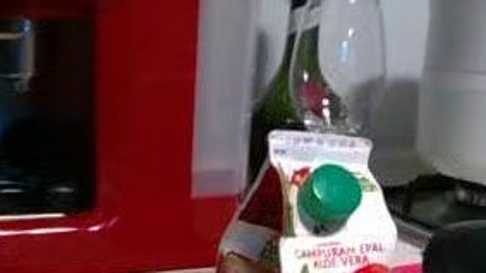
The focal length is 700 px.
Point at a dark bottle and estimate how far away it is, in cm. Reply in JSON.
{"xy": [272, 114], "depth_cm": 64.0}
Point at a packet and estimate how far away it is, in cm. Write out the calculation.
Pixel: (311, 237)
Edges: (218, 249), (389, 261)
Apparent size = √((389 - 218)² + (261 - 249)²) = 171 px
Actual size ≈ 9.0 cm
Distance = focal length · actual size / apparent size = 700 · 9.0 / 171 = 36.8 cm
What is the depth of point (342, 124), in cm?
58.9
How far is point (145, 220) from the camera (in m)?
0.478
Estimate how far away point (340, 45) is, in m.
0.576
